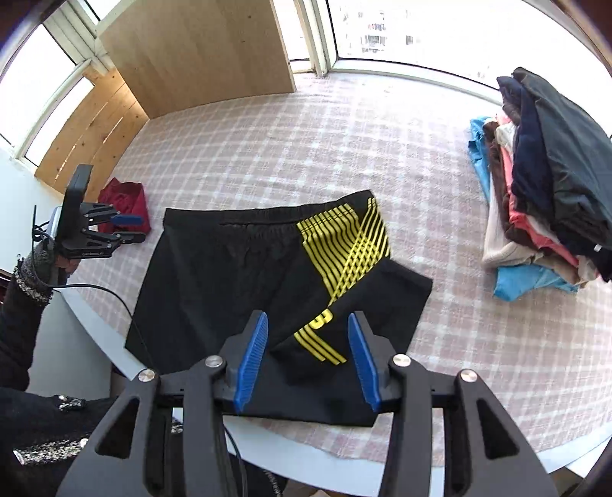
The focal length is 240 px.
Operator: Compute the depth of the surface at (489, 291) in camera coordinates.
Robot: 10.1 inches
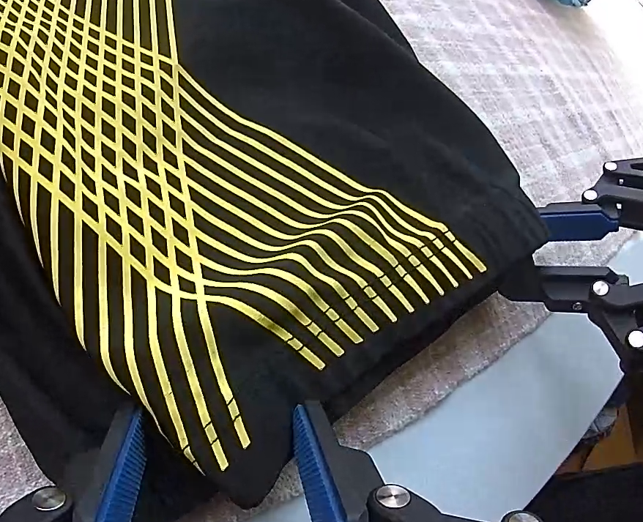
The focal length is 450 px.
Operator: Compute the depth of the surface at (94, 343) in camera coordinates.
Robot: 4.1 inches
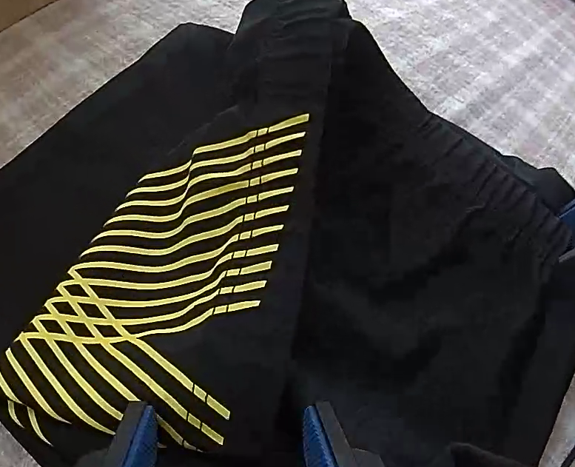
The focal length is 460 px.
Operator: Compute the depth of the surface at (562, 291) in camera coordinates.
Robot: 6.3 inches
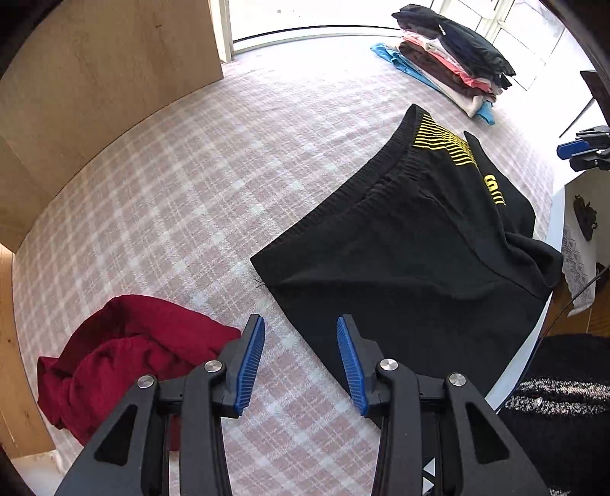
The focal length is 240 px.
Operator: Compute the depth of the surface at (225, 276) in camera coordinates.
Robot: 7.9 inches
